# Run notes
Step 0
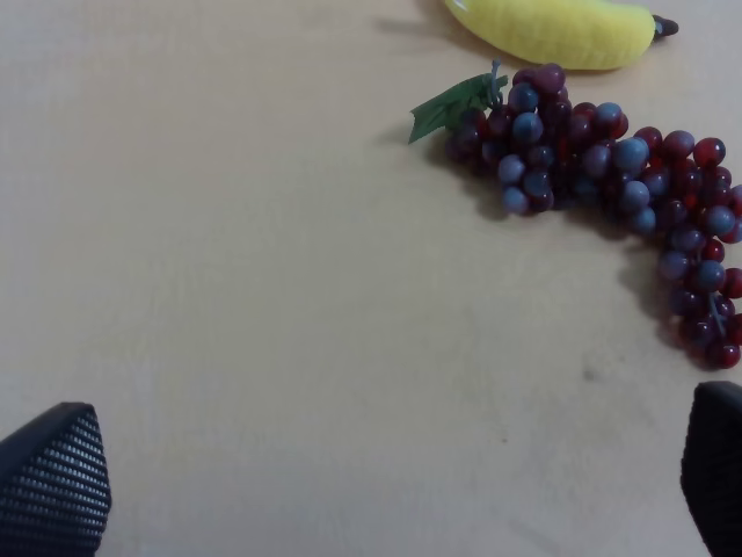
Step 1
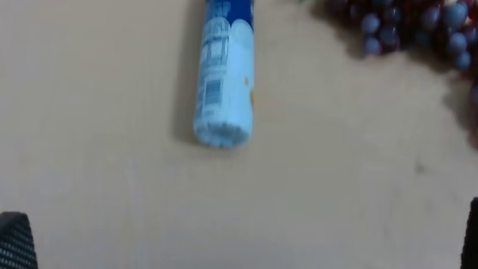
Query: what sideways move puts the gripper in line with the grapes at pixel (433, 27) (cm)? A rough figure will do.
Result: 17 centimeters to the right
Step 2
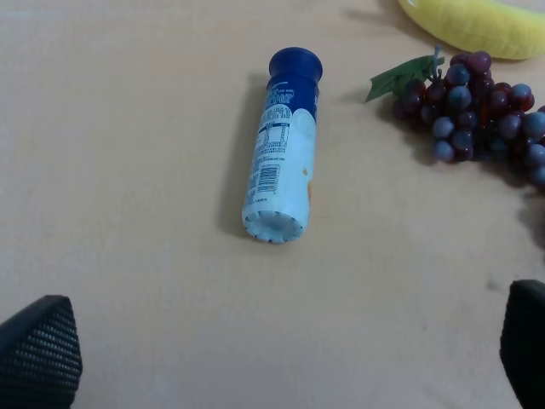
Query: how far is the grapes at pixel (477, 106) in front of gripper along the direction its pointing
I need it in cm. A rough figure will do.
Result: around 33 centimeters
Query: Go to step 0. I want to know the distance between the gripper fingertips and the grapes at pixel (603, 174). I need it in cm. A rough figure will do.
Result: around 35 centimeters
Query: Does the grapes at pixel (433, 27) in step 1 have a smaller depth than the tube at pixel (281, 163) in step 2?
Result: no
